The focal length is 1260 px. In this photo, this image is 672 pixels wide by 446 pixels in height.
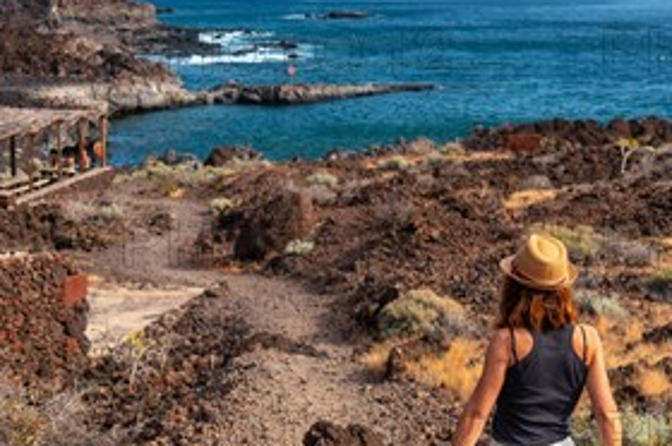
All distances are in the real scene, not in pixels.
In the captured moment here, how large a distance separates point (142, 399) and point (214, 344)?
6.49 ft

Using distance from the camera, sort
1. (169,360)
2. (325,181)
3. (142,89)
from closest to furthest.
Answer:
(169,360) → (325,181) → (142,89)

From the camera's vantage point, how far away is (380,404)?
32.7ft

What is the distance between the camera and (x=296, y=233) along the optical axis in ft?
64.0

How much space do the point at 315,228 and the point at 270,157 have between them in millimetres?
23025

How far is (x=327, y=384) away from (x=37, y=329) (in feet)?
9.86

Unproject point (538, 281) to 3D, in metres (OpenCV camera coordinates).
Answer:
(0.74, 0.21, 4.59)

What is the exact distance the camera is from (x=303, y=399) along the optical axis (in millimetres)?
10035

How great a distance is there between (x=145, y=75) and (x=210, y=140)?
1589 cm

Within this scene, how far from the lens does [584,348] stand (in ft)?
15.3

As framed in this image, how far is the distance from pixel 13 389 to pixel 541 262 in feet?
21.7

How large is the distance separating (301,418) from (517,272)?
505 cm

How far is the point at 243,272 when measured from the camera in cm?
1883

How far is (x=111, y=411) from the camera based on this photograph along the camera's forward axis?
10.9 meters

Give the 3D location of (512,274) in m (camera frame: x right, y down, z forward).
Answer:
(0.65, 0.19, 4.62)

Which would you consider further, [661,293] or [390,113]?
[390,113]

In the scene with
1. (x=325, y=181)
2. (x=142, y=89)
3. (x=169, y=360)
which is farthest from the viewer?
(x=142, y=89)

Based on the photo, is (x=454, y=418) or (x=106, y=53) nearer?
(x=454, y=418)

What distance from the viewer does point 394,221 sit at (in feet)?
64.4

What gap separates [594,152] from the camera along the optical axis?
1137 inches

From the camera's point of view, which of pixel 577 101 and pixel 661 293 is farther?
pixel 577 101

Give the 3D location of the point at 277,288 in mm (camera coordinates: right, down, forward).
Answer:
(-786, 886, 16901)

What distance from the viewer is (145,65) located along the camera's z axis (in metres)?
65.0
